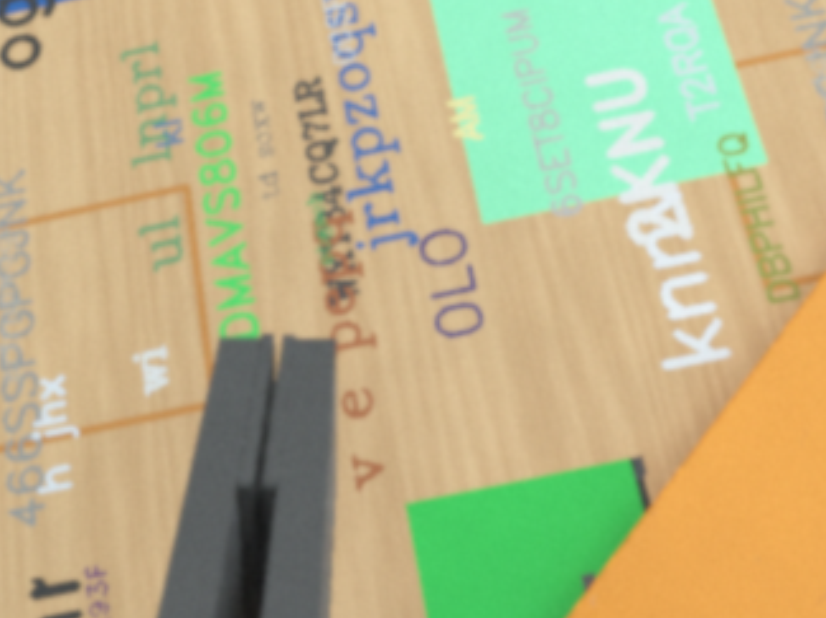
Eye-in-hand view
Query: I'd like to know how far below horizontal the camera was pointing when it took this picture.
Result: approx. 72°
